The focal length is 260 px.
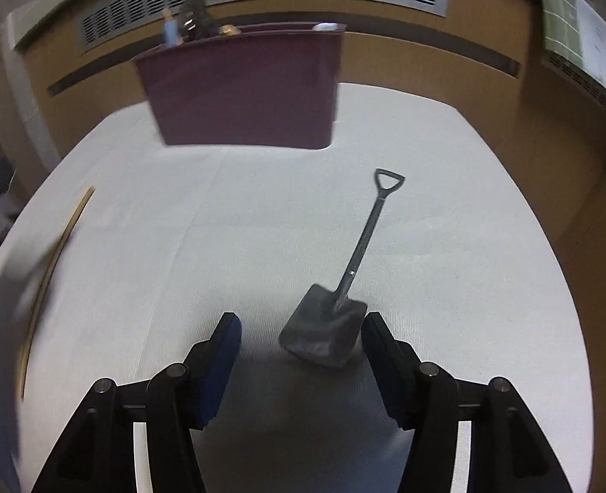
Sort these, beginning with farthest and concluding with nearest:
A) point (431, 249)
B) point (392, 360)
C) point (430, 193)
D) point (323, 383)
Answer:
point (430, 193) → point (431, 249) → point (323, 383) → point (392, 360)

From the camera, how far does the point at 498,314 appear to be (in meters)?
0.12

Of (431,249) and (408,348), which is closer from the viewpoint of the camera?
(408,348)

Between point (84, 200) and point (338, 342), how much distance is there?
0.830 ft

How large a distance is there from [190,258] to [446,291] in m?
0.15

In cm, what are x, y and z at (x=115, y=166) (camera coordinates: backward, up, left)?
(-22.1, 8.7, 20.0)

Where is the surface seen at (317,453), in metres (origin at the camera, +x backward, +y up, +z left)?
(-0.086, -0.087, -0.007)

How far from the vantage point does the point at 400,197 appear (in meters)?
0.18

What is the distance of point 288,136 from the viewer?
210mm

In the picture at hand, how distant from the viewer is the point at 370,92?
311 mm

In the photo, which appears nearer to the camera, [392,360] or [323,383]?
[392,360]

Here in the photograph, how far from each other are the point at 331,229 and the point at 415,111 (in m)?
0.23

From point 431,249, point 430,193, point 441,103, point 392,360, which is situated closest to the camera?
point 392,360

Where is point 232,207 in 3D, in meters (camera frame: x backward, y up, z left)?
(-0.175, 0.027, 0.048)

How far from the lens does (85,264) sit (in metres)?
0.14

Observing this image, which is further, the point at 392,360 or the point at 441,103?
the point at 441,103

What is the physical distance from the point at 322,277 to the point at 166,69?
0.685ft

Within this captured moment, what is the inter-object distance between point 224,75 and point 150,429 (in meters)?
0.22

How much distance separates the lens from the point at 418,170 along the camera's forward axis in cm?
20.1

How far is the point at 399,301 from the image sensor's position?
130mm

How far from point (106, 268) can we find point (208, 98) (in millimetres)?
155

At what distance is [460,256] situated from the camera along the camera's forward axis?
0.15 metres

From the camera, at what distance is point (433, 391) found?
0.203 feet
